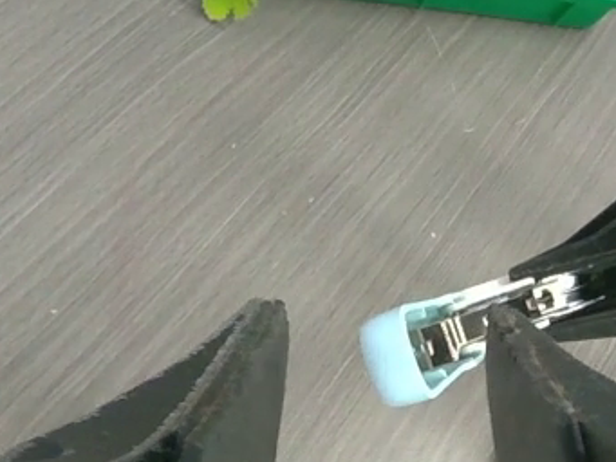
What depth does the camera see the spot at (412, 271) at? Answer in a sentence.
Seen from the camera, the spot at (412, 271) lies at a depth of 493 mm.

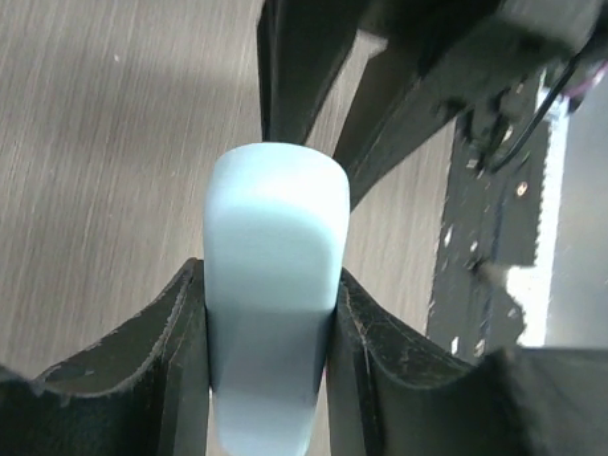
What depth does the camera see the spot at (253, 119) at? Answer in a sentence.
Seen from the camera, the spot at (253, 119) lies at a depth of 399 mm.

